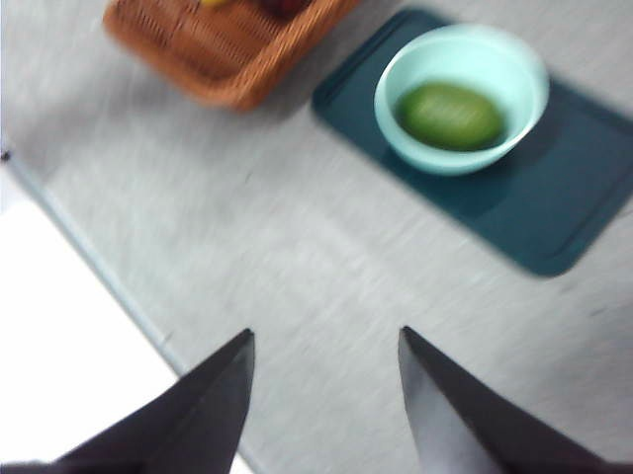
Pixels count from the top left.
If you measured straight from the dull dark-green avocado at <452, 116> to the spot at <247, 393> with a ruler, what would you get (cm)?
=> Straight-line distance, the dull dark-green avocado at <452, 116> to the spot at <247, 393>: 29.1 cm.
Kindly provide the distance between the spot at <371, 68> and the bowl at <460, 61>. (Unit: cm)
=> The actual distance between the spot at <371, 68> and the bowl at <460, 61> is close to 8.9 cm.
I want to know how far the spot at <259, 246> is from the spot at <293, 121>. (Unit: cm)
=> distance from the spot at <259, 246> to the spot at <293, 121> is roughly 12.7 cm
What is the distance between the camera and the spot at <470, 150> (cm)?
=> From the look of it, the spot at <470, 150> is 35.9 cm from the camera.
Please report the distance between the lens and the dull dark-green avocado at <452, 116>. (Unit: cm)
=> The picture puts the dull dark-green avocado at <452, 116> at a depth of 34.4 cm.
